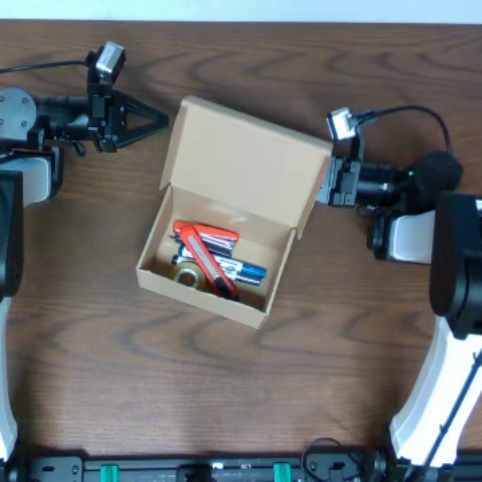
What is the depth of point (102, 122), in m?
0.813
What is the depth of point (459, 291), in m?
0.547
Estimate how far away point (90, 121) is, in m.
0.767
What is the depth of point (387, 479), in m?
0.701
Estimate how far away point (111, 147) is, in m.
0.834
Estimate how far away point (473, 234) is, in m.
0.571
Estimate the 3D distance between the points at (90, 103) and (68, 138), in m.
0.067
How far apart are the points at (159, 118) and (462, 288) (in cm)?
43.6
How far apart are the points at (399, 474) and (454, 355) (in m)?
0.179
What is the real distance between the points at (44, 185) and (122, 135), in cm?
11.9
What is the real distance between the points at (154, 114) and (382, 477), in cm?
52.7
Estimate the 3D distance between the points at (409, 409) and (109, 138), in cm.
48.4
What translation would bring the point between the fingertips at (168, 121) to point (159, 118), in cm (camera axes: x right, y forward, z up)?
-1.1, -0.6, 0.2
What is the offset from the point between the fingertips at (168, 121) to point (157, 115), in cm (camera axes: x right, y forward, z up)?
-1.4, -0.7, 0.6
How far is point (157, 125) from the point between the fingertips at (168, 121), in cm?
1.7
